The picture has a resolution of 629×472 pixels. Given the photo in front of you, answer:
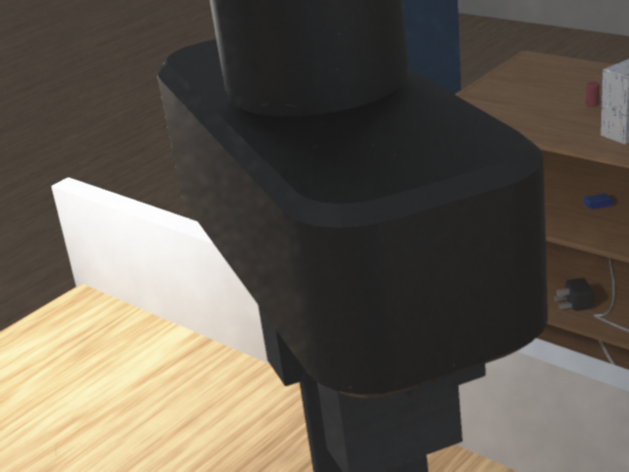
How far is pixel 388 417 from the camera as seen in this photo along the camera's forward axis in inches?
11.17

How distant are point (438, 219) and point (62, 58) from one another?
411.6cm

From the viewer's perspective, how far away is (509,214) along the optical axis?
226mm

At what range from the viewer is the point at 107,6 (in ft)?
15.465

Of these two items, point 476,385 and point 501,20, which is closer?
point 476,385

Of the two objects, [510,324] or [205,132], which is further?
[205,132]

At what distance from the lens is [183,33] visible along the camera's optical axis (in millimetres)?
4269

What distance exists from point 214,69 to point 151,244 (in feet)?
2.170

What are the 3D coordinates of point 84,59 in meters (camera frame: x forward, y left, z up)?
(4.119, 0.880, 0.674)

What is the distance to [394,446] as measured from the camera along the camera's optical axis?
0.947 feet

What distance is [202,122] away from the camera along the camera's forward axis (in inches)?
10.91

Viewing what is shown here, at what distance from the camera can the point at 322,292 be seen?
8.86 inches

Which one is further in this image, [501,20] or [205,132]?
[501,20]

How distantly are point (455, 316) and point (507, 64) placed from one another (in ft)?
5.013

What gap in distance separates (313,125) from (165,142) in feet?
10.288

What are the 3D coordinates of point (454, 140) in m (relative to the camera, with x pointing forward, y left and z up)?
(0.239, -0.031, 0.021)

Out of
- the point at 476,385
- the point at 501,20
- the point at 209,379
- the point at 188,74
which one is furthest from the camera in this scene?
the point at 501,20

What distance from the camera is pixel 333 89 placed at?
252 mm

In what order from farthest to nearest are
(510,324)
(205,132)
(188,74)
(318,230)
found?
1. (188,74)
2. (205,132)
3. (510,324)
4. (318,230)

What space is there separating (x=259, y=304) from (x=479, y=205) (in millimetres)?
72

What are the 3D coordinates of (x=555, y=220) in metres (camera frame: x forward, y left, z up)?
(1.537, -0.344, 0.022)

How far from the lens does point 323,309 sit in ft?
0.745

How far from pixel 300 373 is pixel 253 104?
0.103 metres
